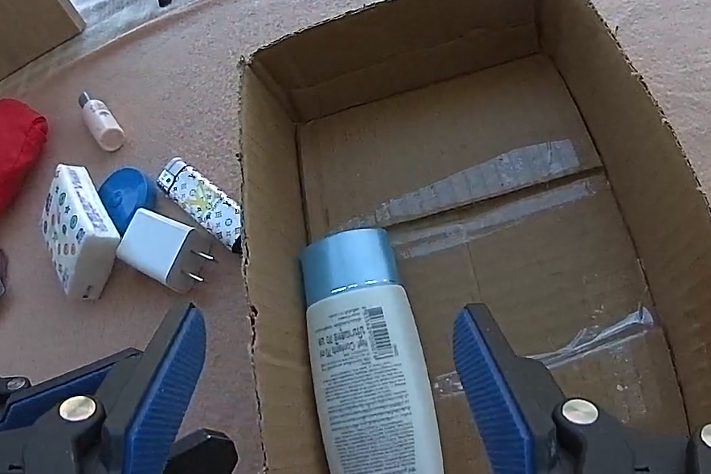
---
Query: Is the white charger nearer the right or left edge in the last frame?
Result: left
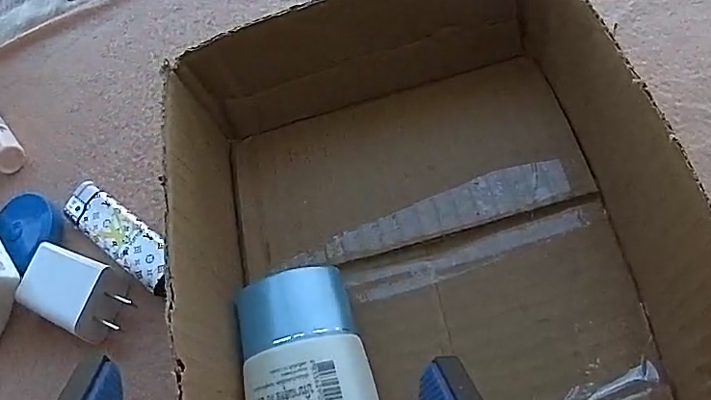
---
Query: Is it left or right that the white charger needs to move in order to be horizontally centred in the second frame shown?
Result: right
